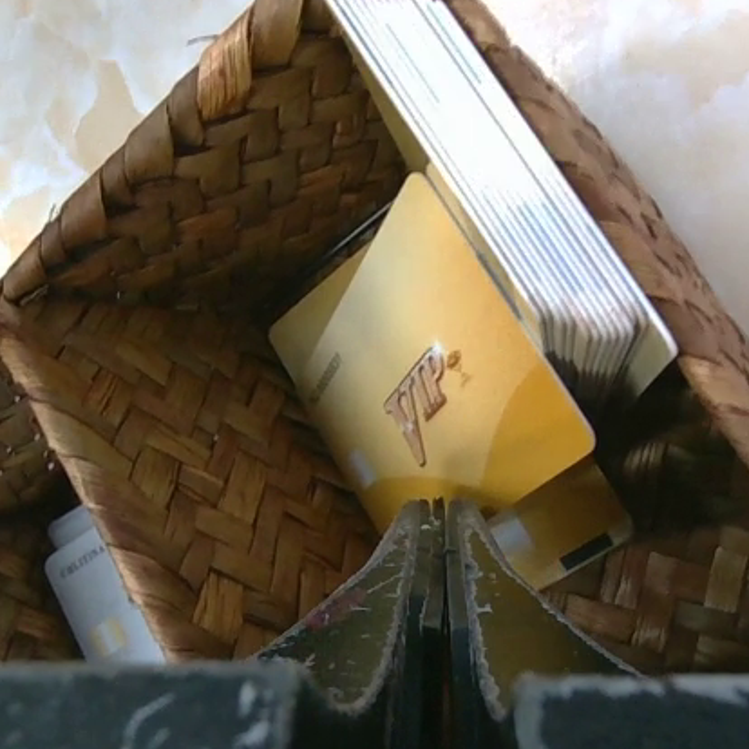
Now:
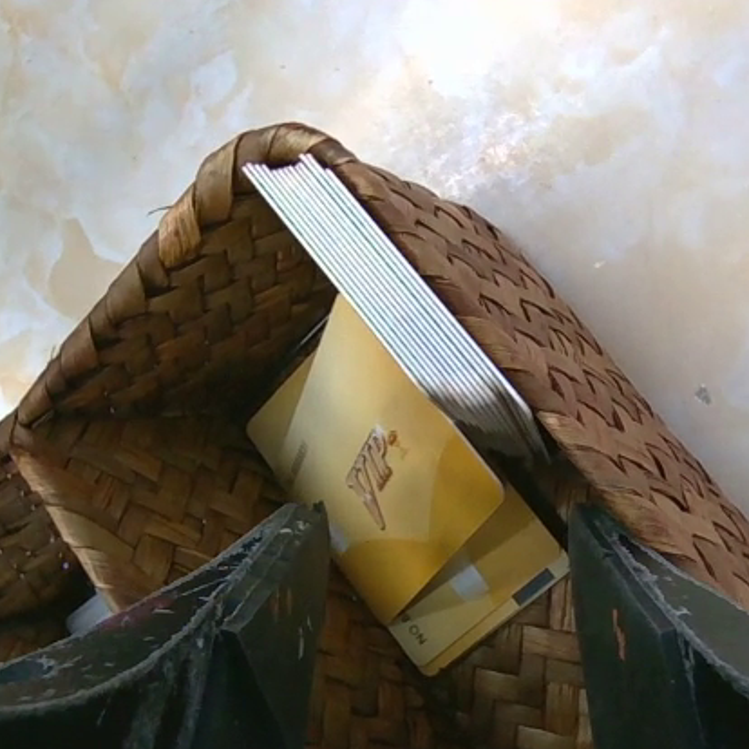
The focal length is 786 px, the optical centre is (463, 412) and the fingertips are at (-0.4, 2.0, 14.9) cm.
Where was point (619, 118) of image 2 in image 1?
out of view
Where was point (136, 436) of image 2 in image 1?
[143, 329]
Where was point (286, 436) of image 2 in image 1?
[316, 347]
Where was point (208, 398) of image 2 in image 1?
[231, 294]
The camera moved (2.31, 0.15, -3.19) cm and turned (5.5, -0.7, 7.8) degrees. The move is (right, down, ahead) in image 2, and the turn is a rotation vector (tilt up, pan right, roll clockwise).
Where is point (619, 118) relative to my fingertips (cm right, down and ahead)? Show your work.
In image 1: out of view, so can't triangulate
Estimated depth ≈ 19.5 cm
Right of the camera = (x - centre x) · depth / focal length = (619 - 463) · 19.5 / 786 = 3.9 cm
Down from the camera = (y - centre y) · depth / focal length = (118 - 412) · 19.5 / 786 = -7.3 cm
From the fingertips = (right, down, depth) - fingertips = (3.9, -7.3, 19.5) - (-0.4, 2.0, 14.9) = (4.3, -9.3, 4.6) cm
Between the fingers? no
